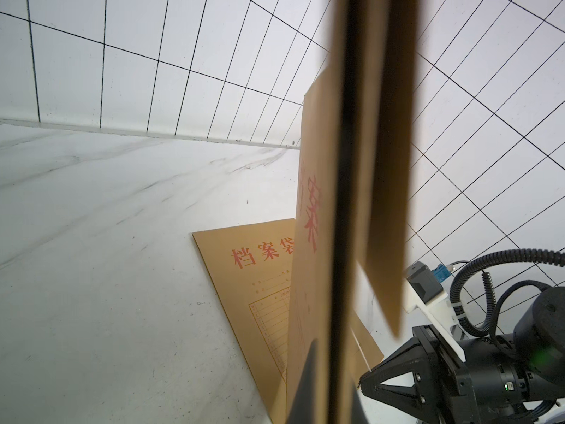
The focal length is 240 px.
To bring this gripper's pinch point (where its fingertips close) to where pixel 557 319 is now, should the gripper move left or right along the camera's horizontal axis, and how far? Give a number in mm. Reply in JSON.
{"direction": "right", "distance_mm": 206}

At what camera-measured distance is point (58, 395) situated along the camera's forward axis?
24.9cm

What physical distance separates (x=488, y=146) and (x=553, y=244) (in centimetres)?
24.8

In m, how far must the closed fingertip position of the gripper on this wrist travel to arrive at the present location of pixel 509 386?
0.246

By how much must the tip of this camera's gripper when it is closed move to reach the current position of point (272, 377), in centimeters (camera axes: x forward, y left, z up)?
(23.8, 2.6, -16.2)

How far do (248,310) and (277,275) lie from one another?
8.8 centimetres

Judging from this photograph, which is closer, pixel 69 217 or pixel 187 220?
pixel 69 217

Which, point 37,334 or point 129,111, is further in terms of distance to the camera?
point 129,111

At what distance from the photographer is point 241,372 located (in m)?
0.321

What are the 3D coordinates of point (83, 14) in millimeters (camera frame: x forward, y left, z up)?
(400, 287, 271)

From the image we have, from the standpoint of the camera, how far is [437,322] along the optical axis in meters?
0.220

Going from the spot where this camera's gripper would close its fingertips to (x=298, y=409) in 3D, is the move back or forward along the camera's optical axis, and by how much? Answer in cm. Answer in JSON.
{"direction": "back", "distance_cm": 3.2}

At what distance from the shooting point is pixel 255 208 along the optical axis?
54.2cm

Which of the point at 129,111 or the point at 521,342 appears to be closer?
the point at 521,342

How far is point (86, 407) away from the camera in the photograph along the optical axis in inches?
9.84

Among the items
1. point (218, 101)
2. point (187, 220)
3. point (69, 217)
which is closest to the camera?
point (69, 217)

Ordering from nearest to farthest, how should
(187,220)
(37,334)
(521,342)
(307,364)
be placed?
1. (307,364)
2. (521,342)
3. (37,334)
4. (187,220)

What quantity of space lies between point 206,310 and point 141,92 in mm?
415

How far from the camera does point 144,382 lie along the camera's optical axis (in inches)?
10.91

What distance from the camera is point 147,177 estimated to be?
460 mm

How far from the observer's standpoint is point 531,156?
0.452 meters

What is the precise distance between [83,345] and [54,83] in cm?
39.2

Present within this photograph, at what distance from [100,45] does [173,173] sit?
0.210 meters

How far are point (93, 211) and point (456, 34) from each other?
2.661ft

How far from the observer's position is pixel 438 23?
1.808 ft

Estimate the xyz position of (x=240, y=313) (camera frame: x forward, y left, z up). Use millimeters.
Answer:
(371, 60, -143)

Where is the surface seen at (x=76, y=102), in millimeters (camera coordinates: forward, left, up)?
(471, 350, 178)
